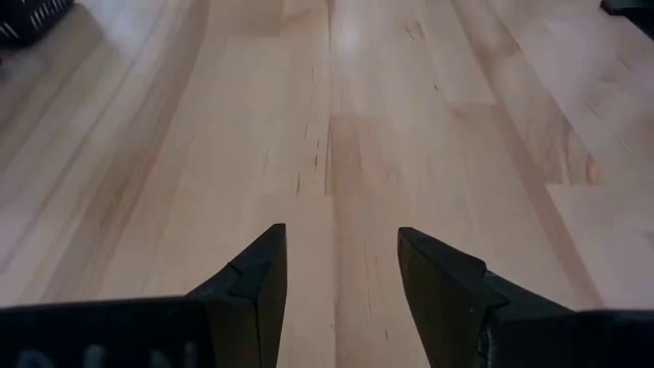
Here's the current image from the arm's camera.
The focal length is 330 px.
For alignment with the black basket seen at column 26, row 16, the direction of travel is left.
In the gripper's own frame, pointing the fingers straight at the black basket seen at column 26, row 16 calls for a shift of 25.0 centimetres left and 9.3 centimetres up.
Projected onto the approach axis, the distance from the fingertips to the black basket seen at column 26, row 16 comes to 19.2 centimetres.
